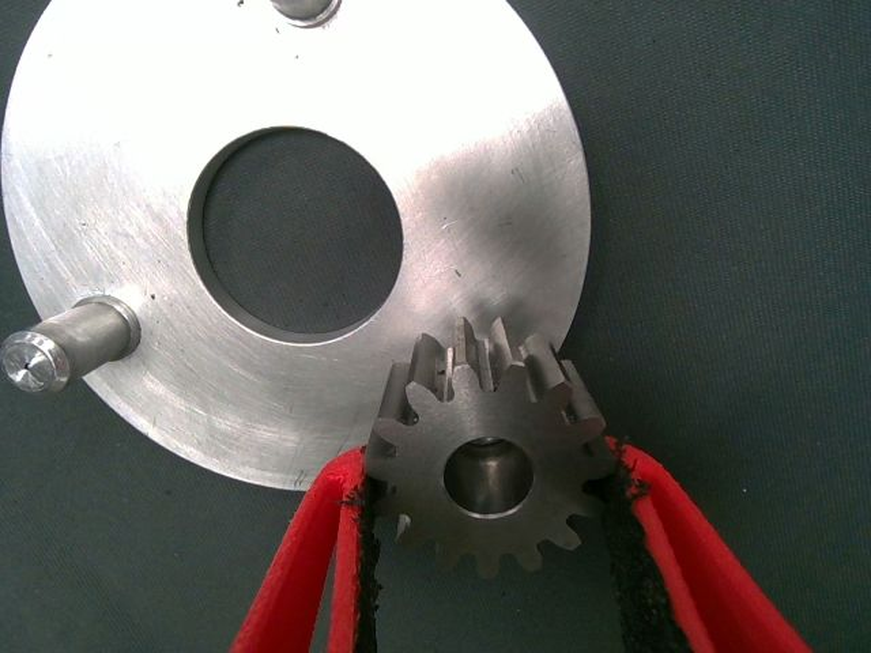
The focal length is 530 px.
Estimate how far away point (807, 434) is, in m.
0.14
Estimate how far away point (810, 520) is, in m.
0.15
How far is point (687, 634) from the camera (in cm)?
6.1
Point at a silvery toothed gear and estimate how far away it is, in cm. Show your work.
Pixel: (485, 449)
Edge pixels: (445, 565), (534, 335)
Span in pixels = √((534 - 445)² + (565 - 335)²) = 247 px
Actual span ≈ 4.4 cm
Distance from the camera = focal length × actual span / span in pixels = 530 × 4.4 / 247 = 9.4 cm
